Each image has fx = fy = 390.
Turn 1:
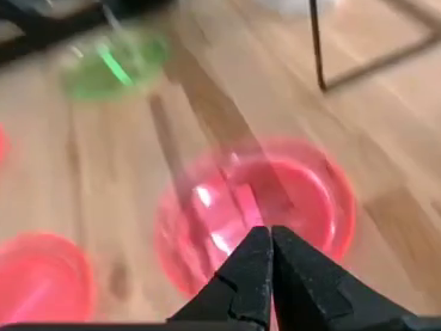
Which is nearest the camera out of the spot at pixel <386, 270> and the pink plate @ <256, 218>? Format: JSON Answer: {"estimate": "spot at pixel <386, 270>"}
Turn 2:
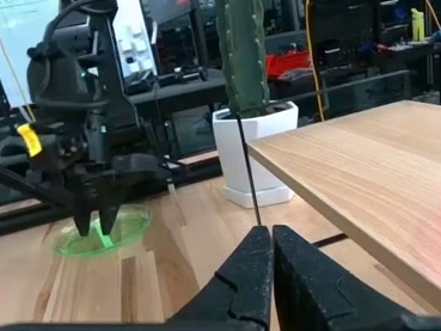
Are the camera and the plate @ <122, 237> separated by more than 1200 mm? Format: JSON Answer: {"estimate": false}
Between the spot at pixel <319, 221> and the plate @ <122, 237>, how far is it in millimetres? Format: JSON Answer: {"estimate_mm": 293}
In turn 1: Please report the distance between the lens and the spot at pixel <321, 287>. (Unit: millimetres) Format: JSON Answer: {"estimate_mm": 68}
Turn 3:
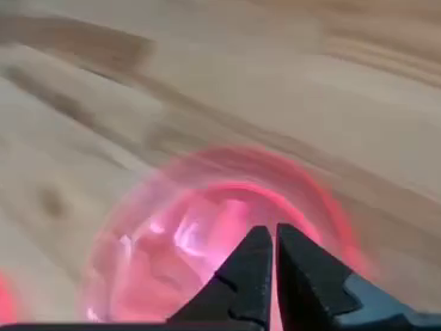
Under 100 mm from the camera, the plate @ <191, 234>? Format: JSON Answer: {"estimate": false}
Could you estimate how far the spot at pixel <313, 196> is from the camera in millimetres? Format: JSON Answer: {"estimate_mm": 199}
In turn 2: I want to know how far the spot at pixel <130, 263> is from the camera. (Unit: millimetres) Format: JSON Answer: {"estimate_mm": 513}
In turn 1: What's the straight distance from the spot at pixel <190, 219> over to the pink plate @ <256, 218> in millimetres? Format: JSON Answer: {"estimate_mm": 57}
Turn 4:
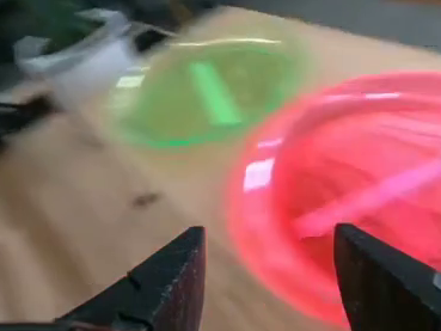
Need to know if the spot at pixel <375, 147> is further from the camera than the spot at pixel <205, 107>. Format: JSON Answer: {"estimate": false}
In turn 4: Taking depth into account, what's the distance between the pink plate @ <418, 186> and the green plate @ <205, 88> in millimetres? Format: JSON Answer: {"estimate_mm": 182}
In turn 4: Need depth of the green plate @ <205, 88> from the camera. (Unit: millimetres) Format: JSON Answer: {"estimate_mm": 309}
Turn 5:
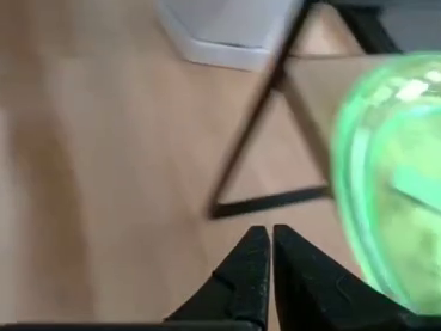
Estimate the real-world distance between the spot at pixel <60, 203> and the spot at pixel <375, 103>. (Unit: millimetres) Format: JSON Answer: {"estimate_mm": 201}
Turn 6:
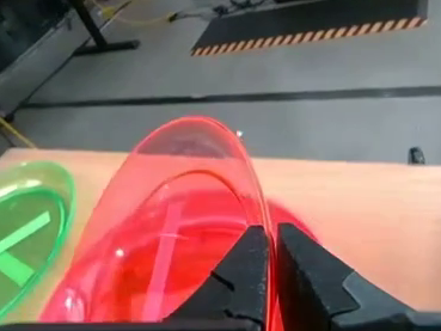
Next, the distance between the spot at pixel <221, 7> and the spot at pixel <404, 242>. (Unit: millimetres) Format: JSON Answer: {"estimate_mm": 3080}
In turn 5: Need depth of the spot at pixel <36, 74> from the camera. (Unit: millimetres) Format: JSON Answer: {"estimate_mm": 302}
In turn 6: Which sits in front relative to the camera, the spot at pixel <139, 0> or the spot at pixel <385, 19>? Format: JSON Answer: {"estimate": "spot at pixel <385, 19>"}
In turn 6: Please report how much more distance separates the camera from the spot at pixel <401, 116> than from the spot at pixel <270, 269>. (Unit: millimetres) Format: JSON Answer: {"estimate_mm": 1477}
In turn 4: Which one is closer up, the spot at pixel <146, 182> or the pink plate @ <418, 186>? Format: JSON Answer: {"estimate": "pink plate @ <418, 186>"}
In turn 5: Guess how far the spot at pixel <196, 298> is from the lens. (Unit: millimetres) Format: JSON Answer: {"estimate_mm": 65}
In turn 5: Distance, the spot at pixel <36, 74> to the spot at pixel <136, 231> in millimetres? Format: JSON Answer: {"estimate_mm": 148}
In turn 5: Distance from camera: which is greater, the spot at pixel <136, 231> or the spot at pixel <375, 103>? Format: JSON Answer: {"estimate": "spot at pixel <136, 231>"}
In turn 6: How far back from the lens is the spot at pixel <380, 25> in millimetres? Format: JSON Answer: {"estimate_mm": 2070}
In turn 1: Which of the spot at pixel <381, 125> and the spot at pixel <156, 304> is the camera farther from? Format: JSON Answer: {"estimate": "spot at pixel <381, 125>"}
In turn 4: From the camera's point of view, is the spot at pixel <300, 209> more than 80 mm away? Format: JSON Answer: {"estimate": true}
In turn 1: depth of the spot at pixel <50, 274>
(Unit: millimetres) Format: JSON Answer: {"estimate_mm": 331}
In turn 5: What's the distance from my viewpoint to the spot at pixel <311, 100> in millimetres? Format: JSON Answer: {"estimate_mm": 146}
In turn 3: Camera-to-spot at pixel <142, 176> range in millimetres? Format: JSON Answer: {"estimate_mm": 272}
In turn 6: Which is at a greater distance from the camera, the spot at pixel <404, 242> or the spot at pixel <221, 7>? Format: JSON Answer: {"estimate": "spot at pixel <221, 7>"}
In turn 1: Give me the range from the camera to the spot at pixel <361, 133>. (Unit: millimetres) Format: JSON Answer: {"estimate_mm": 339}
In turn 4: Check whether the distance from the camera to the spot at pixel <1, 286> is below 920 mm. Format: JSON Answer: {"estimate": true}
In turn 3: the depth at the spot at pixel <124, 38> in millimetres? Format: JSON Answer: {"estimate_mm": 336}
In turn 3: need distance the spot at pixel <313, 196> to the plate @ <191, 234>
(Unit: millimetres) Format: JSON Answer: {"estimate_mm": 78}
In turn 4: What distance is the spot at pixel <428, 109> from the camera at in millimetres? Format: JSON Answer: {"estimate_mm": 205}
